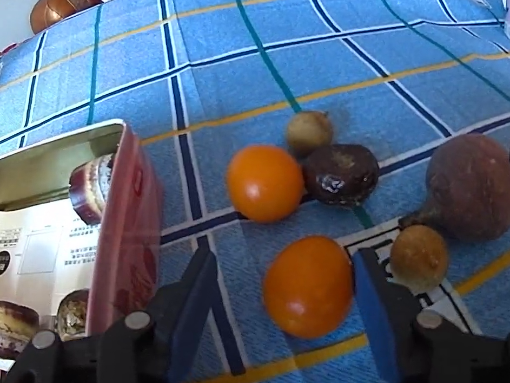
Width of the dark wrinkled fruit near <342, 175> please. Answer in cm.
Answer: About 3.5 cm, judging by the image.
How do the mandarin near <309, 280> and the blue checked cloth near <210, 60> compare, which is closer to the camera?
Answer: Pretty sure it's the mandarin.
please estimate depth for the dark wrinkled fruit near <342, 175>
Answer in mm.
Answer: The camera is 147 mm from the dark wrinkled fruit near <342, 175>.
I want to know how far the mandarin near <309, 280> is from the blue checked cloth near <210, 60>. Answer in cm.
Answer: Estimated: 21.6 cm.
